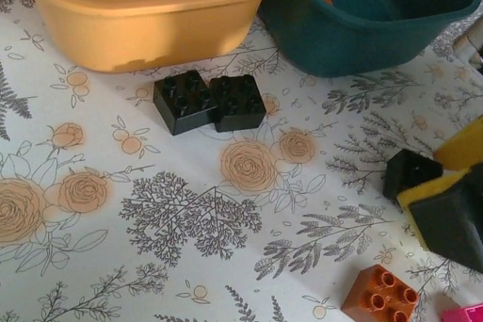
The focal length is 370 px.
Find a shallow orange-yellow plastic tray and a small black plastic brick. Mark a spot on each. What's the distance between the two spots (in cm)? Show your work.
Shallow orange-yellow plastic tray: pixel (114, 28), depth ~ 20.4 cm
Small black plastic brick: pixel (183, 99), depth ~ 22.9 cm
Offset across the image ~ 4.8 cm
Depth offset = 22.9 - 20.4 = 2.5 cm
Total distance = sqrt(offset across the image**2 + depth offset**2) = sqrt(4.8**2 + 2.5**2) = 5.4 cm
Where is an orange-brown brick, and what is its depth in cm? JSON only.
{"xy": [379, 297], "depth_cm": 21.0}
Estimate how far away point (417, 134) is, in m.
0.297
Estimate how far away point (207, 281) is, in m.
0.213
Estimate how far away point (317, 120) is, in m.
0.278
